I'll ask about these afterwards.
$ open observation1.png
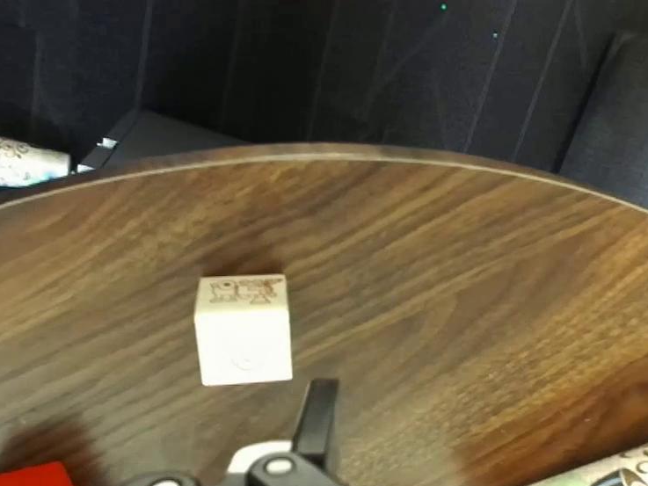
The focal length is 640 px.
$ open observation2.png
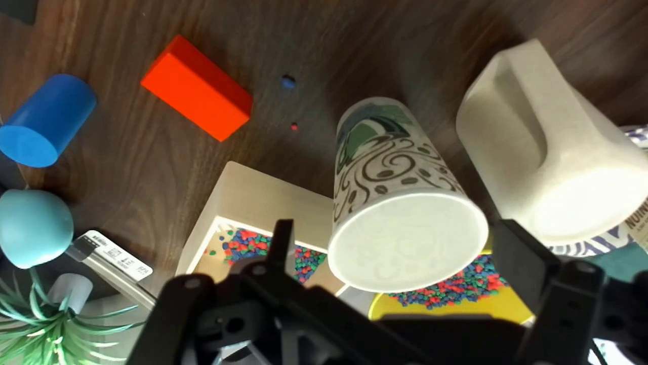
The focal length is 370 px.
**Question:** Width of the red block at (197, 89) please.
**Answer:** 38 millimeters

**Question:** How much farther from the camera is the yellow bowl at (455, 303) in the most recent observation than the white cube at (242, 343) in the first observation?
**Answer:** 206 millimeters

